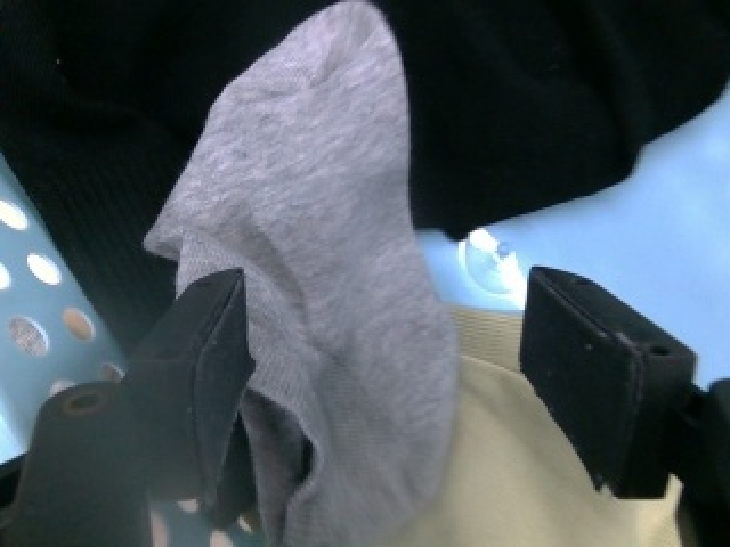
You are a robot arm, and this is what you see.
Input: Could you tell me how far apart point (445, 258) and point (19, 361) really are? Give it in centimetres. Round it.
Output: 12 centimetres
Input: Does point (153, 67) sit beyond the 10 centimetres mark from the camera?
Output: yes
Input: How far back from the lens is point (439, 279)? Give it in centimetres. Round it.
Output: 16 centimetres
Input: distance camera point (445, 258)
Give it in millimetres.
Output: 158 millimetres
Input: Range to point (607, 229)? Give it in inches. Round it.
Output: 6 inches
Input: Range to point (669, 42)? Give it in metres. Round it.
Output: 0.14 metres
